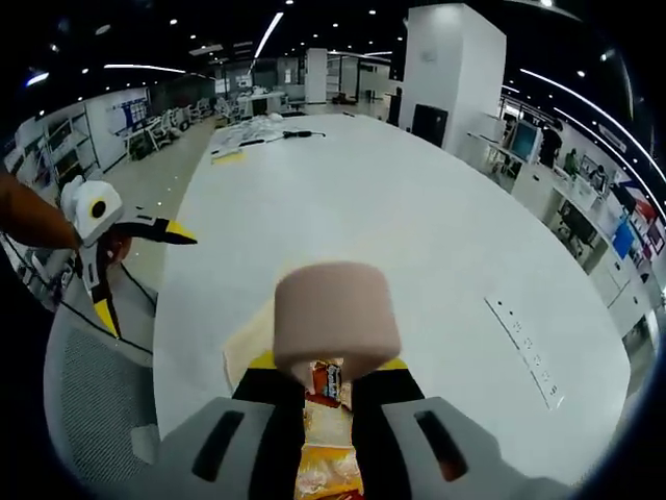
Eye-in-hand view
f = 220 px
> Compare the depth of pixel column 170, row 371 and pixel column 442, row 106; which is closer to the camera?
Of pixel column 442, row 106 and pixel column 170, row 371, the one nearer the lens is pixel column 170, row 371.
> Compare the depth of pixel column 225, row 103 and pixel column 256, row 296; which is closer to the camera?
Of pixel column 256, row 296 and pixel column 225, row 103, the one nearer the lens is pixel column 256, row 296.
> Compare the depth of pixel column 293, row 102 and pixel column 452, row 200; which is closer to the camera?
Of pixel column 452, row 200 and pixel column 293, row 102, the one nearer the lens is pixel column 452, row 200.
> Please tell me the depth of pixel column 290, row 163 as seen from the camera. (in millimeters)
The z-distance from the camera to pixel column 290, row 163 is 708mm.
